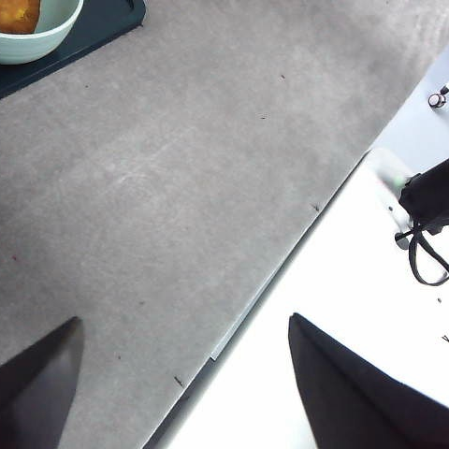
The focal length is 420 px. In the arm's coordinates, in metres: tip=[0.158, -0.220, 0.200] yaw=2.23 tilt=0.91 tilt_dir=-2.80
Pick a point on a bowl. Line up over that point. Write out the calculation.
Bowl: pixel (22, 48)
Where the gripper would land: (87, 397)
Offset right in the picture ~ -0.077 m
Offset up in the picture ~ 0.216 m
Picture right, in the arm's axes = (cos(yaw), sin(yaw)) = (cos(2.23), sin(2.23)) = (-0.612, 0.790)
Picture up, in the arm's axes = (-sin(yaw), cos(yaw)) = (-0.790, -0.612)
Move = offset right * picture right + offset up * picture up = -0.077 * (-0.612, 0.790) + 0.216 * (-0.790, -0.612) = (-0.124, -0.193) m
New position = tip + move = (0.158, -0.220) + (-0.124, -0.193) = (0.034, -0.413) m
Length of the move = sqrt((-0.124)**2 + (-0.193)**2) = 0.229 m
Lined up before the move (within 0.02 m)? 0.229 >= 0.02, so no
